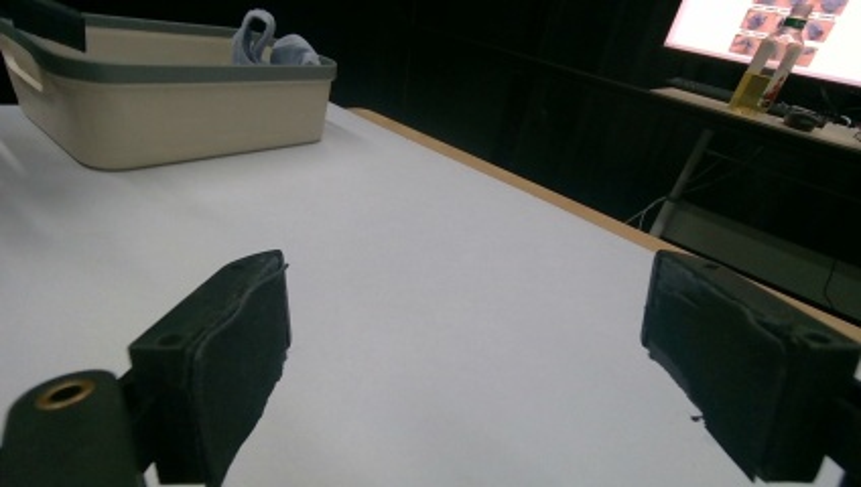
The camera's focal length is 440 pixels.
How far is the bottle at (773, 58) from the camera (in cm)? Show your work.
Physical span ~ 8.3 cm
Edge pixels: (758, 50), (790, 68)
Apparent span = sqrt((790 - 758)**2 + (68 - 50)**2) = 37 px
Distance = focal length * physical span / apparent span = 440 * 8.3 / 37 = 98.7 cm
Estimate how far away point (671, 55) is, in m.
1.567
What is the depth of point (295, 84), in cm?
44.8
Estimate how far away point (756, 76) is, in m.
1.051
